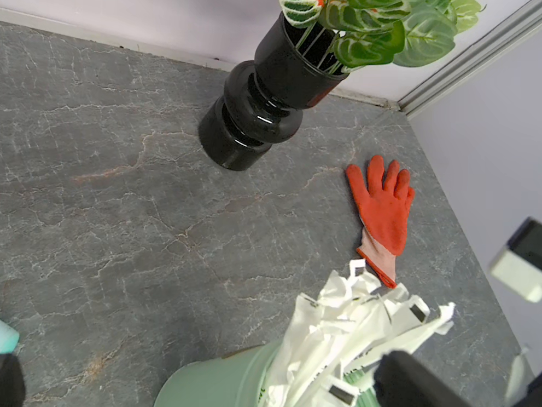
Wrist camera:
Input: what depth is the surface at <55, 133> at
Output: 13.9 inches
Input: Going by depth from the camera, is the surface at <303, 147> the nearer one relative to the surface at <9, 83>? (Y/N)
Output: N
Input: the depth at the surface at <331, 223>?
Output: 22.2 inches
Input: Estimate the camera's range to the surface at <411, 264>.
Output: 25.1 inches
